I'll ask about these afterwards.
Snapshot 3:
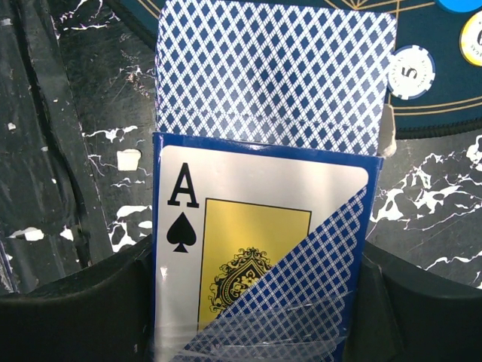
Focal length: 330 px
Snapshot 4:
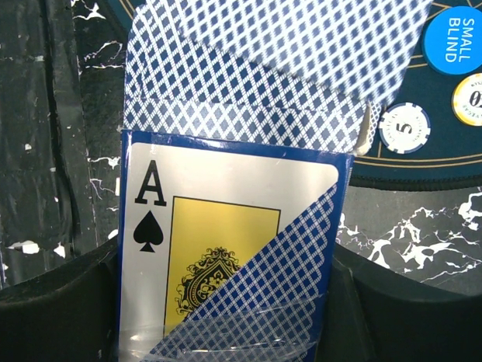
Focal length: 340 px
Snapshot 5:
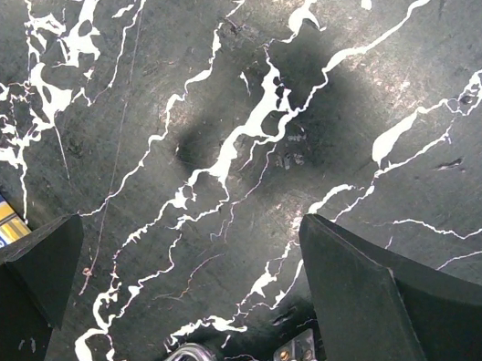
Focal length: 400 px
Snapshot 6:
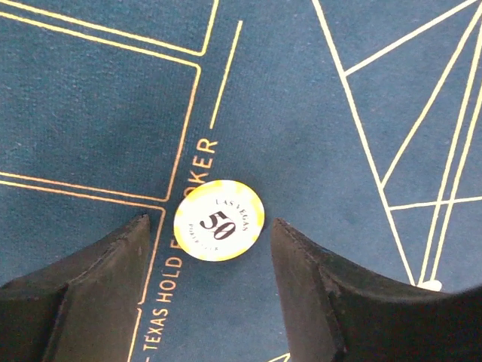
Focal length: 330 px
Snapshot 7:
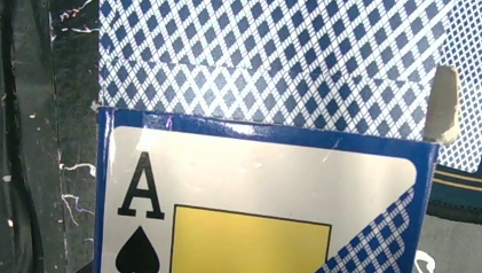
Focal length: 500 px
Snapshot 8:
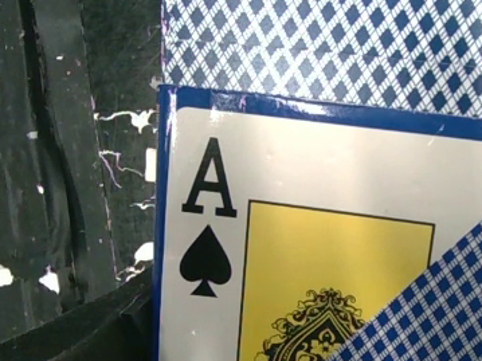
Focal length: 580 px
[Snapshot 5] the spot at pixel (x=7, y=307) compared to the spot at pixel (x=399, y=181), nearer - The spot at pixel (x=7, y=307)
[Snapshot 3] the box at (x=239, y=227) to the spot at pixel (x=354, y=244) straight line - 3.4 centimeters
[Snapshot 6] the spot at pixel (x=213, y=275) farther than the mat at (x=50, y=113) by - 5.1 centimeters
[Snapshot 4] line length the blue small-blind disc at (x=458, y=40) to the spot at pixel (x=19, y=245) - 40.4 centimeters
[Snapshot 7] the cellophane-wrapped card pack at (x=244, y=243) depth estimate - 9.5 centimeters
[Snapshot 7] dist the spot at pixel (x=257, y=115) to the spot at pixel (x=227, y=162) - 1.1 centimeters
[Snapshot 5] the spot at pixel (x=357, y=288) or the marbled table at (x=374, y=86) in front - The spot at pixel (x=357, y=288)
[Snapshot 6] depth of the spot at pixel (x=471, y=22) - 13.4 centimeters
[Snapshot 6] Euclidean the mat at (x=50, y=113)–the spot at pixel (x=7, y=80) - 1.7 centimeters
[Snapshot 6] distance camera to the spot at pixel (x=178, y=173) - 13.8 centimeters
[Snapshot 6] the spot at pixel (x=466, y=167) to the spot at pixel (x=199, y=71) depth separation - 4.6 centimeters
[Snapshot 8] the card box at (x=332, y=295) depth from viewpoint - 9.4 centimeters
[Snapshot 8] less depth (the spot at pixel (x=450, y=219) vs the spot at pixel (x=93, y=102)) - The spot at pixel (x=450, y=219)
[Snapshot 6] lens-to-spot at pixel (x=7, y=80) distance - 10.8 centimeters
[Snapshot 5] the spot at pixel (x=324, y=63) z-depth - 18.4 centimeters
